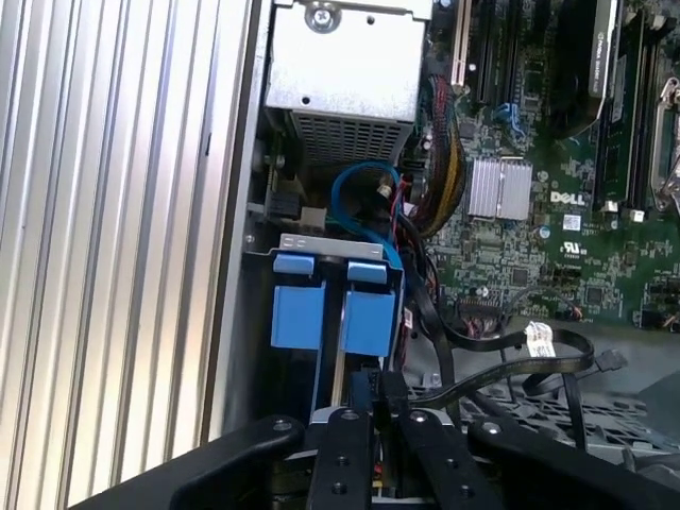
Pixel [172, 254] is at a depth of 13.3 inches.
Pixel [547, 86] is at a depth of 12.4 inches.
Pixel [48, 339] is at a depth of 13.2 inches.
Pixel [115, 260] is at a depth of 13.3 inches.
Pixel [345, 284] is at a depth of 7.2 inches.
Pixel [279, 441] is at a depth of 4.0 inches.
